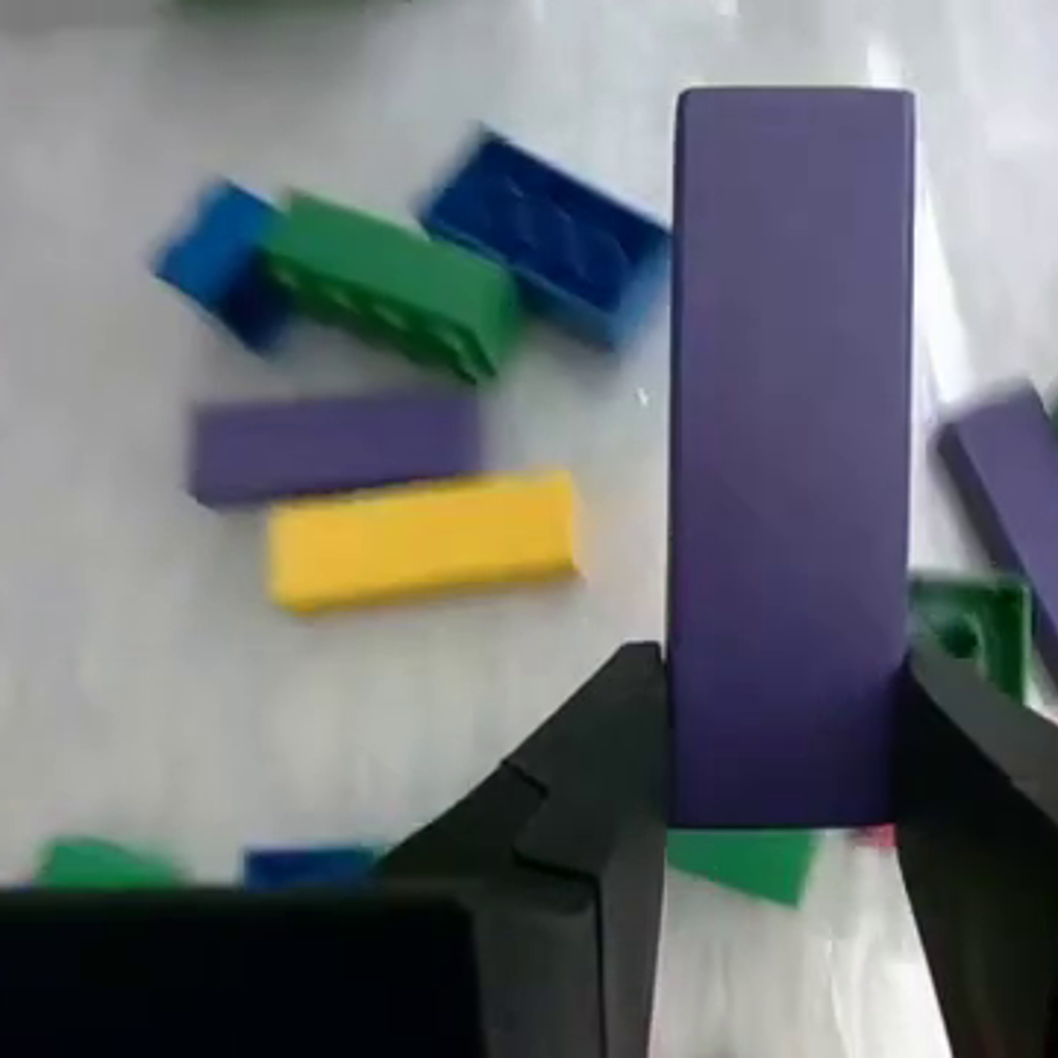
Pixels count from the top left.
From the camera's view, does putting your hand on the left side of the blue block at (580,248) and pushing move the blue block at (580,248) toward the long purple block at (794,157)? yes
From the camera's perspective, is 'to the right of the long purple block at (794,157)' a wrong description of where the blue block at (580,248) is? yes
